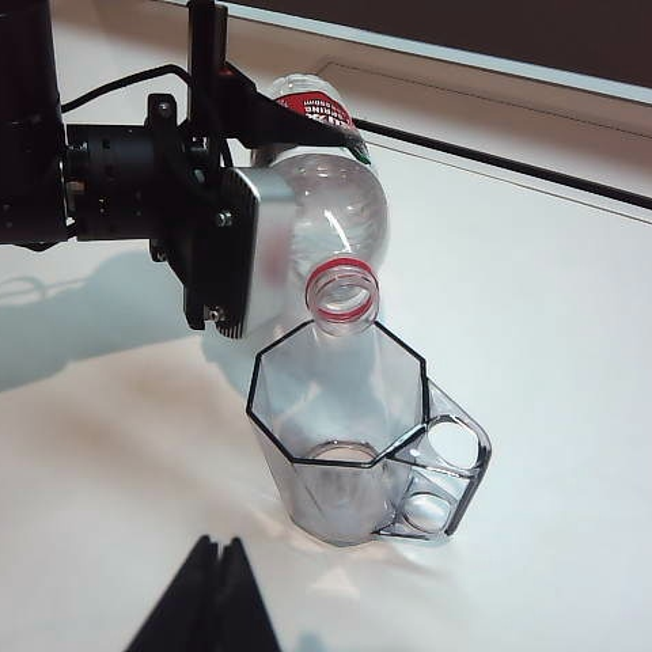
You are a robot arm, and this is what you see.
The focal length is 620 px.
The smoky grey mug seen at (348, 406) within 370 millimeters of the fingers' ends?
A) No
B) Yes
B
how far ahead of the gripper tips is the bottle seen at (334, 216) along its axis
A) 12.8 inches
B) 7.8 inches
B
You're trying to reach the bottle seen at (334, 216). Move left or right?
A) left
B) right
B
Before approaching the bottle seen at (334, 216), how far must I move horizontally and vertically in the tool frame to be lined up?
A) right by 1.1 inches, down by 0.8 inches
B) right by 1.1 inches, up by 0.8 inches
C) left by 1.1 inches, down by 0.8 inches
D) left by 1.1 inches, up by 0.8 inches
A
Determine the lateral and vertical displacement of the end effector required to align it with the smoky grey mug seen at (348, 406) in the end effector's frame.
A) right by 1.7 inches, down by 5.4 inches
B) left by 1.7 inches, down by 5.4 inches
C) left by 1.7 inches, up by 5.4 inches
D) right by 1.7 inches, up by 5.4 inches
A
